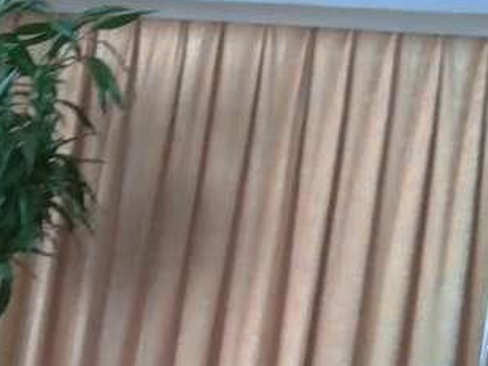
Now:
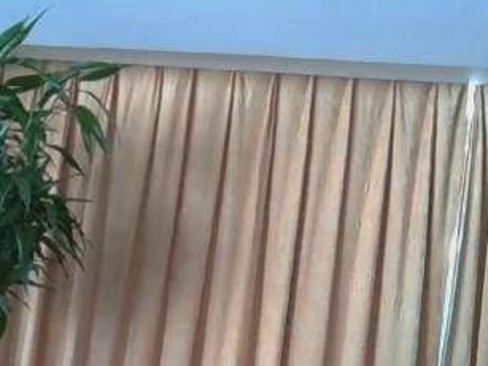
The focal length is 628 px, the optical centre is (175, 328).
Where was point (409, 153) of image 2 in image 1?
[457, 117]
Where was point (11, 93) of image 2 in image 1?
[19, 42]
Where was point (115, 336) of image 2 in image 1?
[129, 312]
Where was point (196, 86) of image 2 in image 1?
[223, 41]
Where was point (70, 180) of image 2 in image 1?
[83, 140]
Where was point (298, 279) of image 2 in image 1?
[329, 254]
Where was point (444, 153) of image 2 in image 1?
out of view
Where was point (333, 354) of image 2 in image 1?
[365, 336]
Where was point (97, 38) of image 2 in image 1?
out of view
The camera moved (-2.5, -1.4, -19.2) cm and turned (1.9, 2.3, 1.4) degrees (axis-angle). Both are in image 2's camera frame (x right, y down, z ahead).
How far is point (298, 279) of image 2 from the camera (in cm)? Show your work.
Match in image 1: (329, 254)
Lens distortion: small
With the camera's turn undone = (329, 254) rotated by (-1.9, -2.3, -1.4) degrees = (300, 272)
Parallax in y = 272 - 279 = -7 px, too small to triangulate
Estimated depth: about 263.3 cm
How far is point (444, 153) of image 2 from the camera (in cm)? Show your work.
Match in image 1: out of view, so can't triangulate
Estimated depth: about 258.4 cm
